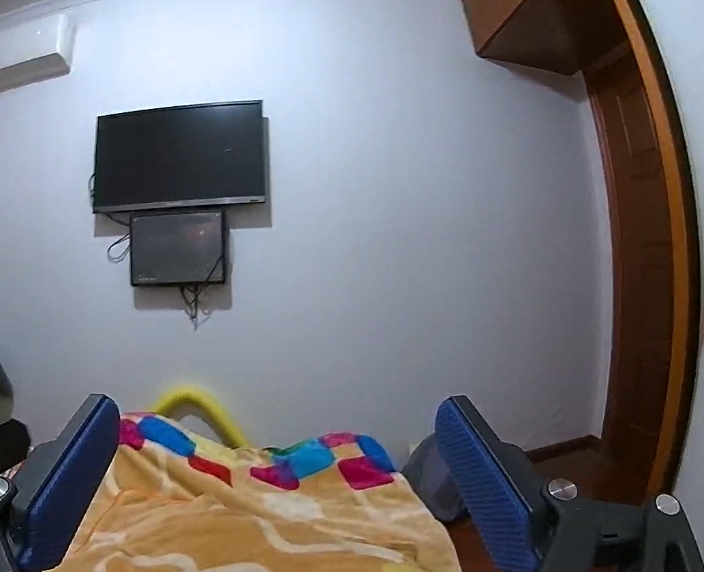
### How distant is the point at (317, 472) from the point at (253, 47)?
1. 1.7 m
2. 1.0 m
1

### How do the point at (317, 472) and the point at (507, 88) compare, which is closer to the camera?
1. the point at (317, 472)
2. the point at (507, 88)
1

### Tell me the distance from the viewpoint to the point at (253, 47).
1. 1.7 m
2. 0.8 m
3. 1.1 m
1

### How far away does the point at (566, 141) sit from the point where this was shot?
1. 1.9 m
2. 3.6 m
1

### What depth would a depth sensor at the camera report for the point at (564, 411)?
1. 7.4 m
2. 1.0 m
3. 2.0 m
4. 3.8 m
3

